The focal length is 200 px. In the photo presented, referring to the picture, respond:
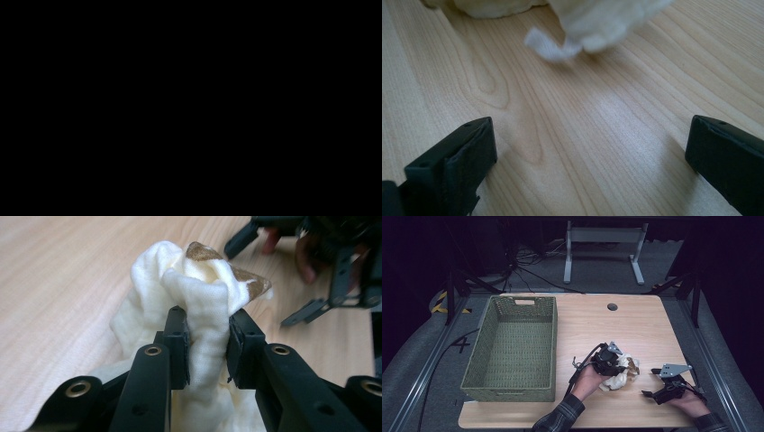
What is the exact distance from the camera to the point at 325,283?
24.1 cm

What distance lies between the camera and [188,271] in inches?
4.13

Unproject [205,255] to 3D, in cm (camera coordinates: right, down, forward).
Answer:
(0.8, -3.7, 10.4)

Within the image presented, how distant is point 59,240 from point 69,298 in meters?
0.071

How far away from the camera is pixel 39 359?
0.139 metres

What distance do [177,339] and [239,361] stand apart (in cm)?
2.7

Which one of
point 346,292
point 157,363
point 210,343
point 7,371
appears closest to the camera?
point 157,363

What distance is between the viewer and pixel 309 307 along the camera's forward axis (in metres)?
0.168

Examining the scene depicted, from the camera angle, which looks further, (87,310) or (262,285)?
(87,310)

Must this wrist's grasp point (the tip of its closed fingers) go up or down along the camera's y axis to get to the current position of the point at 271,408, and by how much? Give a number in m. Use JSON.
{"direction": "down", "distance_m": 0.028}

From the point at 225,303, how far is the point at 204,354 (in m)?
0.026

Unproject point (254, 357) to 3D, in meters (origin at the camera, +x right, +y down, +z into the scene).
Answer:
(0.026, 0.014, 0.081)

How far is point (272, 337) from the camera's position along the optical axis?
0.617ft

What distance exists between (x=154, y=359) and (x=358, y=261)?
0.209 metres

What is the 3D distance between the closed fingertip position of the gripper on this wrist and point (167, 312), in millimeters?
26

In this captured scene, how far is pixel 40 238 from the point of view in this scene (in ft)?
0.619

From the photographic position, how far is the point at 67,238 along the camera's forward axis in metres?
0.195

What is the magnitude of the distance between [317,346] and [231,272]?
0.484ft

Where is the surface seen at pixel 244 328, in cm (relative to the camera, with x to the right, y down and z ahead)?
(2.3, 0.2, 8.4)

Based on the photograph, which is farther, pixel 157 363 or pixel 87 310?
pixel 87 310

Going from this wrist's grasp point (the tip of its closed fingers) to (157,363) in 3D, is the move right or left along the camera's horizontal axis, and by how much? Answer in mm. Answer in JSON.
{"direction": "left", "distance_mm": 21}

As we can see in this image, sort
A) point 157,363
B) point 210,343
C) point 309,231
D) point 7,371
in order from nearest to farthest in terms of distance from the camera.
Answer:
1. point 157,363
2. point 210,343
3. point 7,371
4. point 309,231

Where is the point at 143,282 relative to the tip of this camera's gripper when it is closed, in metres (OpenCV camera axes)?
(-0.038, -0.027, 0.006)

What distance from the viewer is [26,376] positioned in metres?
0.132

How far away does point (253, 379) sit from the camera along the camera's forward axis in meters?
0.083

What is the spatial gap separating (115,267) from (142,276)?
0.088m
